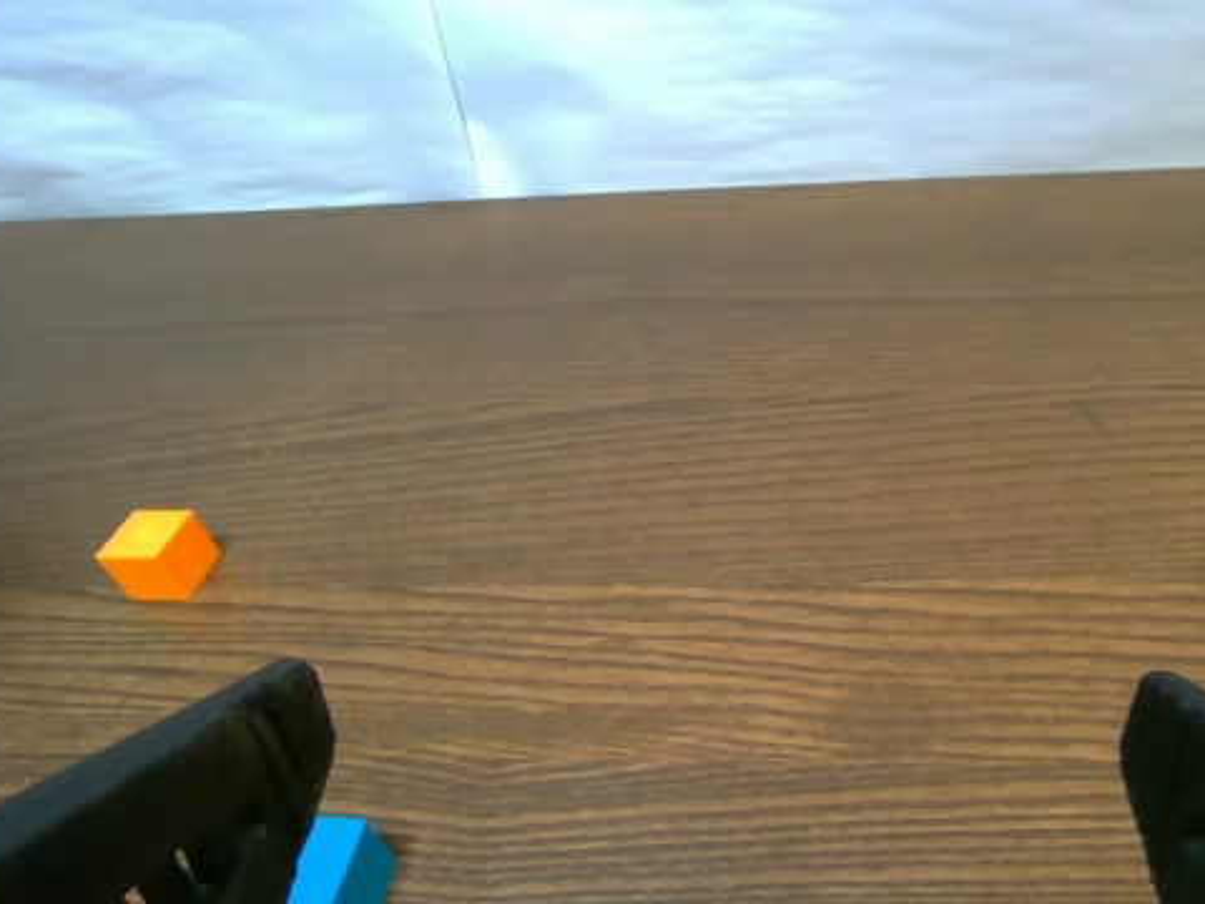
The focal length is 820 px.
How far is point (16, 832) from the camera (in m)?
0.063
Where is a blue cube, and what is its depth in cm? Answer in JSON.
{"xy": [337, 862], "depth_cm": 21.7}
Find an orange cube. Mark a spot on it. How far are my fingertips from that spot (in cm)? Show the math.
Where the fingertips would meet: pixel (726, 713), depth ≈ 9.9 cm
Orange cube: pixel (161, 553), depth ≈ 32.1 cm
Ahead = object depth - fingertip depth = 32.1 - 9.9 = 22.2 cm
Right of the fingertips ≈ -22.2 cm
Down from the fingertips ≈ 0.6 cm
Straight-line distance = √(ahead² + right² + down²) = √(22.2² + (-22.2)² + 0.6²) = 31.4 cm
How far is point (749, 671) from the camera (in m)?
0.287
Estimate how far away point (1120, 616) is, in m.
0.293
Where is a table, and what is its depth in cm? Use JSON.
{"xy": [932, 453], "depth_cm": 36.9}
